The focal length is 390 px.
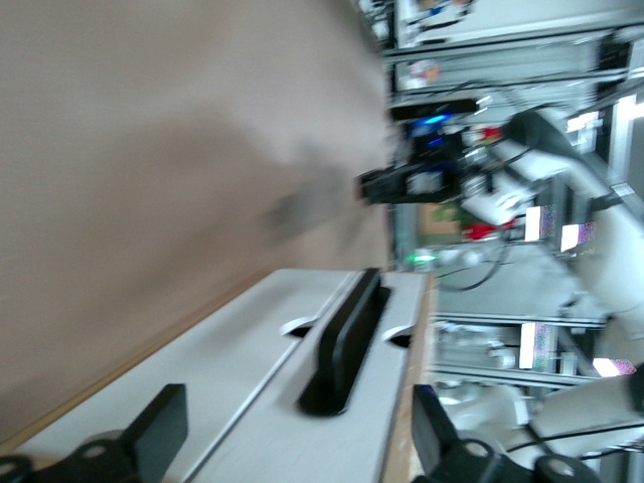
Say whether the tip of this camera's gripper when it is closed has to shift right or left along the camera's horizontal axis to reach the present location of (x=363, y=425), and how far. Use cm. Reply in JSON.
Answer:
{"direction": "right", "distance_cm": 3.0}

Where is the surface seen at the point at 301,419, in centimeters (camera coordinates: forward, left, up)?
(20.4, 1.2, -9.1)

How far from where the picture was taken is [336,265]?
2.670ft

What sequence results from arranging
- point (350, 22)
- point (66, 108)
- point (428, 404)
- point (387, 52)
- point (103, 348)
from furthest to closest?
point (387, 52) → point (350, 22) → point (103, 348) → point (66, 108) → point (428, 404)

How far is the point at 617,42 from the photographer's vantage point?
3.732 feet

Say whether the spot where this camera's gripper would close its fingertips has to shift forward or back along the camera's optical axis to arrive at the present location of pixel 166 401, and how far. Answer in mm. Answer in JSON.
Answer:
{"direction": "back", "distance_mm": 31}

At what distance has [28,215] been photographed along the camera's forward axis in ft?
0.715

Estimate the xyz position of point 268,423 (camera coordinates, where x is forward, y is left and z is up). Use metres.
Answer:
(0.203, 0.030, -0.093)

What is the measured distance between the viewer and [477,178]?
21.48 inches

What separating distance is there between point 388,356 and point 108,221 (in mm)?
214

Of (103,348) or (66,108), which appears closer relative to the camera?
(66,108)

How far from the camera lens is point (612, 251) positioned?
22.73 inches

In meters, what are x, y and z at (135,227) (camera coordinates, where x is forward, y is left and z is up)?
(0.292, 0.143, 0.014)

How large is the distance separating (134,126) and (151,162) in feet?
0.097

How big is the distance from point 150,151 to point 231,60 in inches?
6.84

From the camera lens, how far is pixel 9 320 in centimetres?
20.8

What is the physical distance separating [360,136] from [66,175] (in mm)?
875

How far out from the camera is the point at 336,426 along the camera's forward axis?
195 mm

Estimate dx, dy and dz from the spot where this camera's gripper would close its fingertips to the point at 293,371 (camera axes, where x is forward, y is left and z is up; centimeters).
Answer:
(8.7, 1.0, -1.9)

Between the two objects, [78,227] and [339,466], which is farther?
[78,227]

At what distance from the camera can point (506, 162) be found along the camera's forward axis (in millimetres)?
539

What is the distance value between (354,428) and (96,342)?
7.21 inches

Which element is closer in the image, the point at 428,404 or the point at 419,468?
the point at 428,404

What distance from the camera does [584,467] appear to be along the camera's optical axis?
0.096 metres

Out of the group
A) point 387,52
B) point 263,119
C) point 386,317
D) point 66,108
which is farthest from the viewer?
point 387,52

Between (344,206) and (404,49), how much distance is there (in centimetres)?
76.0

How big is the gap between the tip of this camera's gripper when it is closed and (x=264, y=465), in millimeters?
42
